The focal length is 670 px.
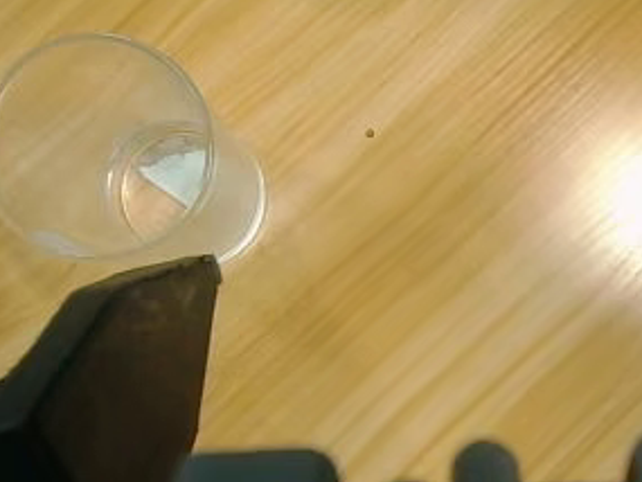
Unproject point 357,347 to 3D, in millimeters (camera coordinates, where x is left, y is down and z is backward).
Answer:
(-15, 47, -298)

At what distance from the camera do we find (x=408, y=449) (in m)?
0.29

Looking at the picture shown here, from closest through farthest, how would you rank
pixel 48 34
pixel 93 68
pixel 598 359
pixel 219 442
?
pixel 93 68, pixel 598 359, pixel 219 442, pixel 48 34

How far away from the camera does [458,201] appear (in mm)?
298

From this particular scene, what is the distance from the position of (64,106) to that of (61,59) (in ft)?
0.09

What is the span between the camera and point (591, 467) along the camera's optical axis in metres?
0.28

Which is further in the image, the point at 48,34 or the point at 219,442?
the point at 48,34

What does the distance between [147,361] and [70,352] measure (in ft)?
0.05

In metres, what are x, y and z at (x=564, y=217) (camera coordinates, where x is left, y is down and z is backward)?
(-0.109, -0.012, -0.290)

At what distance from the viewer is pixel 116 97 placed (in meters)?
0.27

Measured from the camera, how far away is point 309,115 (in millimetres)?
312

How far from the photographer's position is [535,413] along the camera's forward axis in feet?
0.93

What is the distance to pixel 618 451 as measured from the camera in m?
0.27

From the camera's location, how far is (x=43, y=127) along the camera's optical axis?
266 mm

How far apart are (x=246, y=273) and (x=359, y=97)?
0.09 metres

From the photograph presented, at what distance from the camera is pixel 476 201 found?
11.68 inches

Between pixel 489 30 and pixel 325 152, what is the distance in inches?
3.64

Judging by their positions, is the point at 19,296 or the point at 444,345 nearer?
the point at 444,345

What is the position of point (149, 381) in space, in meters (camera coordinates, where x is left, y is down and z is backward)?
(0.024, 0.021, -0.103)

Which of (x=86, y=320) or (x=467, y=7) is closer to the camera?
(x=86, y=320)

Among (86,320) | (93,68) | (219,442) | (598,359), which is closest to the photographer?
(86,320)

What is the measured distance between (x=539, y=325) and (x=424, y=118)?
10.7 centimetres

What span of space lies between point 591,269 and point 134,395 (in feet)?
0.78
